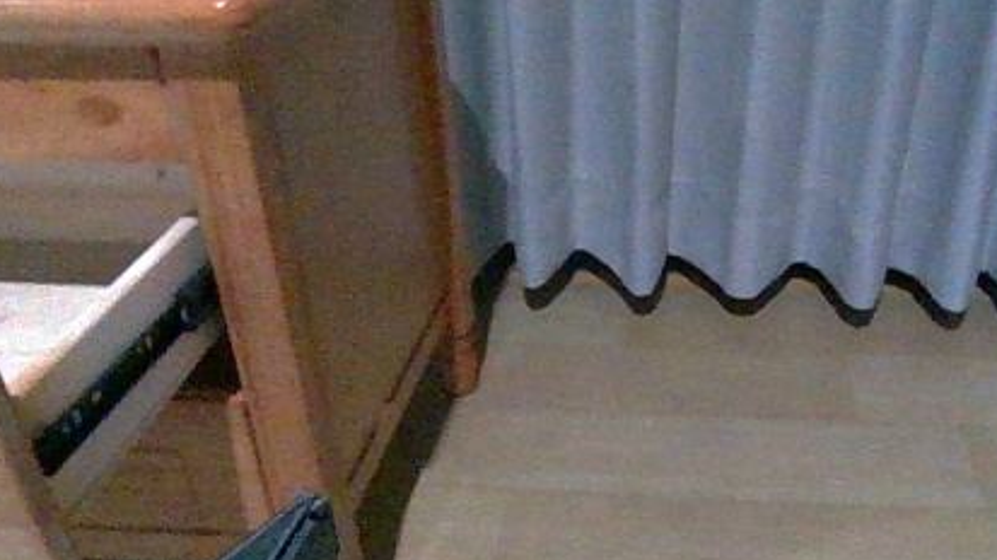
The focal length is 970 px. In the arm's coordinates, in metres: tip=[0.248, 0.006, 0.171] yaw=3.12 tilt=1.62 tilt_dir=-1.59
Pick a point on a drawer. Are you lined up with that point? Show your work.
Drawer: at (1, 423)
Spot straight below the gripper: below the picture
Error right in the picture ≈ -0.262 m
Error up in the picture ≈ 0.229 m
Picture right, in the arm's axes = (cos(yaw), sin(yaw)) = (cos(3.12), sin(3.12)) = (-1.000, 0.022)
Picture up, in the arm's axes = (-sin(yaw), cos(yaw)) = (-0.022, -1.000)
Move = error right × picture right + error up × picture up = -0.262 × (-1.000, 0.022) + 0.229 × (-0.022, -1.000) = (0.257, -0.235) m
Goal = tip + move = (0.248, 0.006) + (0.257, -0.235) = (0.505, -0.229) m
Distance to move = √(0.257² + (-0.235)²) = 0.348 m
Lined up (within 0.02 m)? 0.348 ≥ 0.02, so no
